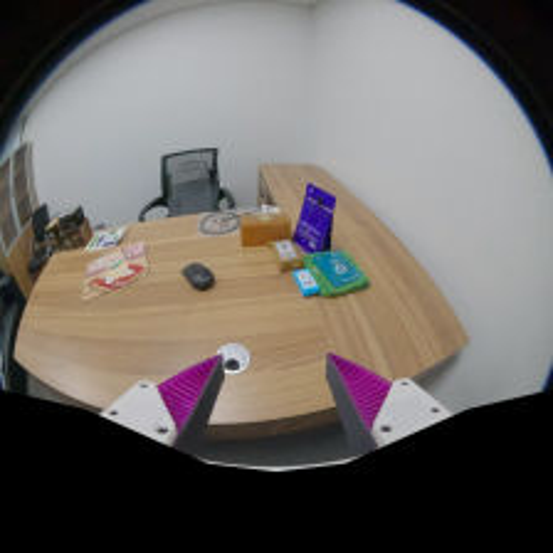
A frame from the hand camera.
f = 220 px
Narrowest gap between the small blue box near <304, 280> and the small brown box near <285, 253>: 2.7 cm
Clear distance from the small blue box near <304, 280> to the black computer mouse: 20.9 cm
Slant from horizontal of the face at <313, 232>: 79 degrees
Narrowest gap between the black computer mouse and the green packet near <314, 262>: 24.8 cm
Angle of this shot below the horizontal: 44 degrees
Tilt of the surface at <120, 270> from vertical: 89 degrees
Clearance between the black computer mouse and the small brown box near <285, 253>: 17.5 cm
